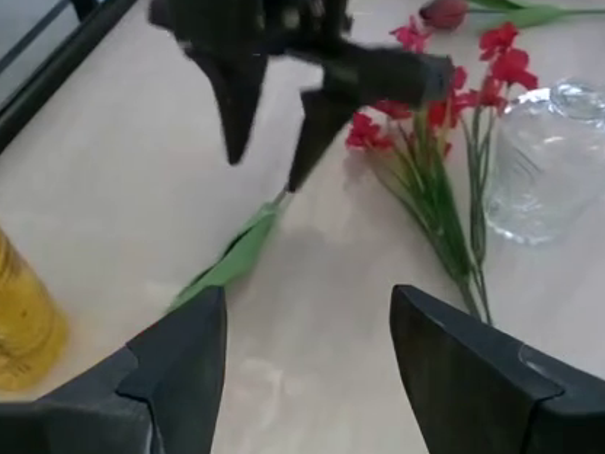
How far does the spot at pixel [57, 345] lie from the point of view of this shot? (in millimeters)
264
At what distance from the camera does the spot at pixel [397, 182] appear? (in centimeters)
35.7
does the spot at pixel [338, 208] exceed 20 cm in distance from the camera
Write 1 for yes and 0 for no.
1
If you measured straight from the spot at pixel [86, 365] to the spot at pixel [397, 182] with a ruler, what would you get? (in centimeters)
24.5
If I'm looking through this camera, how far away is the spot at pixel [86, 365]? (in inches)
10.5
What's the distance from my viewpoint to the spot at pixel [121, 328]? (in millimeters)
282
